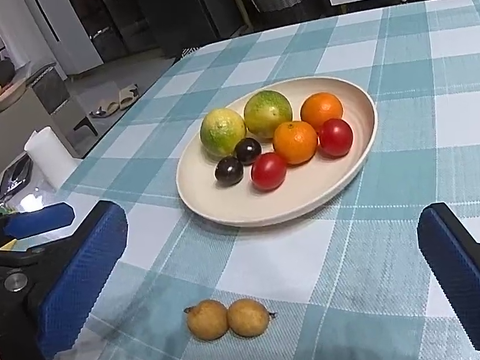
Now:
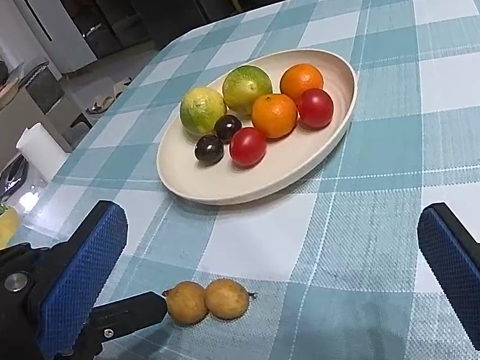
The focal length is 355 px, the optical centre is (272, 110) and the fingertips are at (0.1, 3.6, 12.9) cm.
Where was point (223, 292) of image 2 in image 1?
[246, 312]
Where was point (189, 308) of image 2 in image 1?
[211, 326]
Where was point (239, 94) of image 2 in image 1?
[261, 119]
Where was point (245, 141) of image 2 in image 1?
[267, 166]
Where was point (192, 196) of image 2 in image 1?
[213, 216]
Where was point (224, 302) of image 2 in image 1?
[246, 321]
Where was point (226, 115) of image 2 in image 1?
[246, 138]
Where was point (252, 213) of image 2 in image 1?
[271, 236]
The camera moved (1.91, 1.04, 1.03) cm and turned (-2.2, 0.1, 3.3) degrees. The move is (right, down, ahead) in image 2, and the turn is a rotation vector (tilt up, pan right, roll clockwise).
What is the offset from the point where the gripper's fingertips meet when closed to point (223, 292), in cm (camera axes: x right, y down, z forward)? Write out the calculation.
In image 1: (246, 312)
Lens distortion: too large to triangulate
Estimated depth ≈ 18.4 cm
Right of the camera ≈ -2.8 cm
Down from the camera ≈ 10.5 cm
Offset = (right, down, depth) - fingertips = (-2.8, 10.5, 18.4) - (0.1, 3.6, 12.9) = (-2.9, 6.9, 5.5) cm
If I closed now, would that point be between the fingertips? no
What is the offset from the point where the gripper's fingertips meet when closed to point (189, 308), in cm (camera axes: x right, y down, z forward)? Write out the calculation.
In image 1: (211, 326)
Lens distortion: too large to triangulate
Estimated depth ≈ 18.7 cm
Right of the camera ≈ -5.1 cm
Down from the camera ≈ 12.0 cm
Offset = (right, down, depth) - fingertips = (-5.1, 12.0, 18.7) - (0.1, 3.6, 12.9) = (-5.2, 8.4, 5.8) cm
If I closed now, would that point be between the fingertips? no
